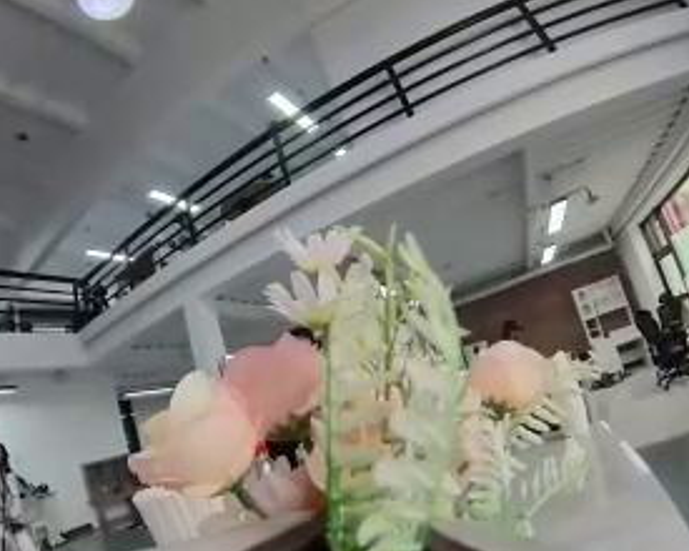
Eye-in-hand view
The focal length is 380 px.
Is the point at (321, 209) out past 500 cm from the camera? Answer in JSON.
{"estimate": false}
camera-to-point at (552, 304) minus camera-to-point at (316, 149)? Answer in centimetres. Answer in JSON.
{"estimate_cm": 178}
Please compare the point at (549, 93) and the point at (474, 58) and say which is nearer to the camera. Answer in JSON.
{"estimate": "point at (549, 93)"}
